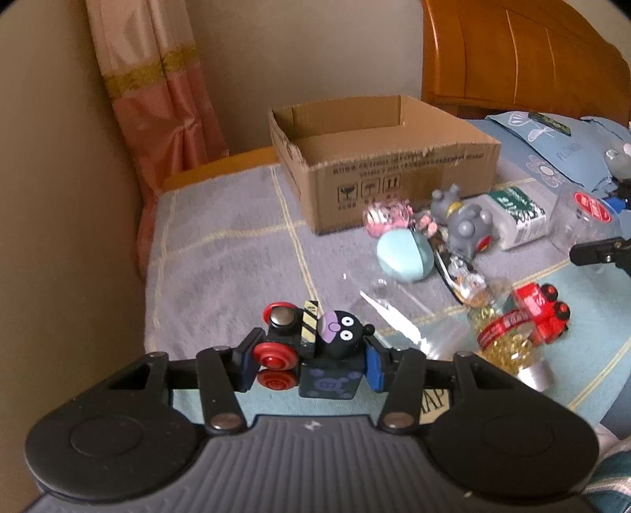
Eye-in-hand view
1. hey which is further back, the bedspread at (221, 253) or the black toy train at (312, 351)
bedspread
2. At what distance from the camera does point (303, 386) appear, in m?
0.128
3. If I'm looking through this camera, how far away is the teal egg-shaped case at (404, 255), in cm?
24.5
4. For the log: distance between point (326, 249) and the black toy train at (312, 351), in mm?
177
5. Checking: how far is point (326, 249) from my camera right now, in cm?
28.6
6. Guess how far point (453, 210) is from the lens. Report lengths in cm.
26.6
